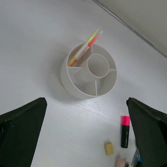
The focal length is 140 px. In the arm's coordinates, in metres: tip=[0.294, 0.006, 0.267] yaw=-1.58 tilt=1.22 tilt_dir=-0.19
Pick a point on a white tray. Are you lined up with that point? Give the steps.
White tray: pixel (70, 82)
Spot straight below the gripper: (47, 115)
Offset right in the image ≈ 0.030 m
Offset up in the image ≈ 0.072 m
Image right, in the arm's axes = (cos(yaw), sin(yaw)) = (cos(-1.58), sin(-1.58)) = (-0.009, -1.000)
Image up, in the arm's axes = (-sin(yaw), cos(yaw)) = (1.000, -0.009)
Move = offset right × image right + offset up × image up = 0.030 × (-0.009, -1.000) + 0.072 × (1.000, -0.009) = (0.072, -0.031) m
New position = tip + move = (0.294, 0.006) + (0.072, -0.031) = (0.366, -0.025) m
Distance to move = √(0.072² + (-0.031)²) = 0.078 m
Lined up (within 0.02 m)? 0.078 ≥ 0.02, so no
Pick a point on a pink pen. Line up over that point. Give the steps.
Pink pen: pixel (84, 50)
Spot straight below the gripper: (47, 115)
Offset right in the image ≈ 0.064 m
Offset up in the image ≈ 0.163 m
Image right, in the arm's axes = (cos(yaw), sin(yaw)) = (cos(-1.58), sin(-1.58)) = (-0.009, -1.000)
Image up, in the arm's axes = (-sin(yaw), cos(yaw)) = (1.000, -0.009)
Move = offset right × image right + offset up × image up = 0.064 × (-0.009, -1.000) + 0.163 × (1.000, -0.009) = (0.162, -0.065) m
New position = tip + move = (0.294, 0.006) + (0.162, -0.065) = (0.456, -0.059) m
Distance to move = √(0.162² + (-0.065)²) = 0.175 m
Lined up before the move (within 0.02 m)? 0.175 ≥ 0.02, so no
